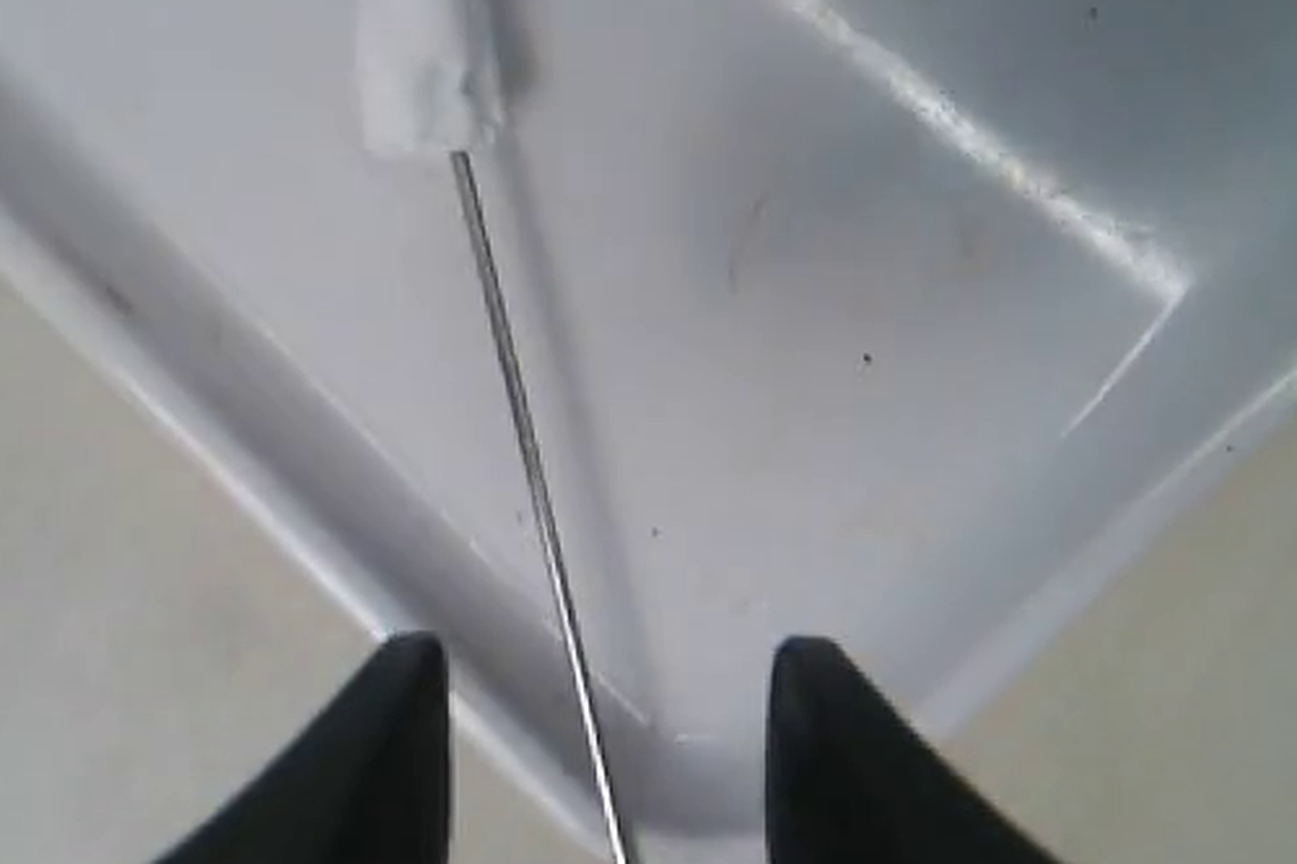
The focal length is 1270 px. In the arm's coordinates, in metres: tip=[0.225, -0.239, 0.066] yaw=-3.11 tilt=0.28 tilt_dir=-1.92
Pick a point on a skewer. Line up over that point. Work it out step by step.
Skewer: at (530, 447)
Where the gripper would land: (561, 555)
Error right in the image ≈ -0.004 m
Error up in the image ≈ 0.016 m
Image right, in the arm's axes = (cos(yaw), sin(yaw)) = (cos(-3.11), sin(-3.11)) = (-1.000, -0.032)
Image up, in the arm's axes = (-sin(yaw), cos(yaw)) = (0.032, -1.000)
Move = error right × image right + error up × image up = -0.004 × (-1.000, -0.032) + 0.016 × (0.032, -1.000) = (0.005, -0.016) m
New position = tip + move = (0.225, -0.239) + (0.005, -0.016) = (0.230, -0.255) m
Distance to move = √(0.005² + (-0.016)²) = 0.017 m
Lined up to begin with (within 0.02 m)? 0.017 < 0.02, so yes
